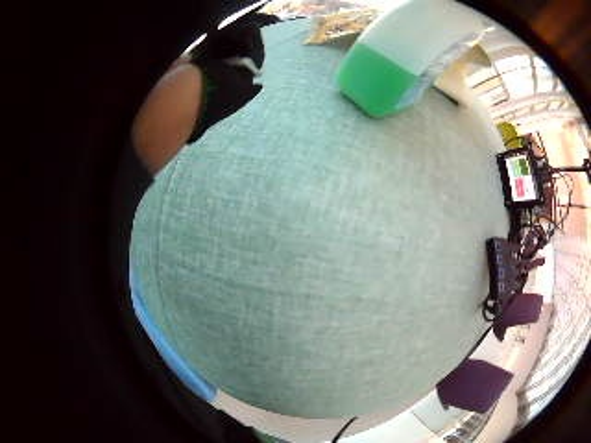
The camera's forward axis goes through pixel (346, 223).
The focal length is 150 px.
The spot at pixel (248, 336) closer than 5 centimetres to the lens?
no
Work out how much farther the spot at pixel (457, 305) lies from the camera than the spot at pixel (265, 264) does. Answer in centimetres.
4.4 centimetres
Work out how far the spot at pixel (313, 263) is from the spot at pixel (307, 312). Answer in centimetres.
3.4 centimetres
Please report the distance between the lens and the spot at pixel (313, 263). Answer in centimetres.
9.2 centimetres
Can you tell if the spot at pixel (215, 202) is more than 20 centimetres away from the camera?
no
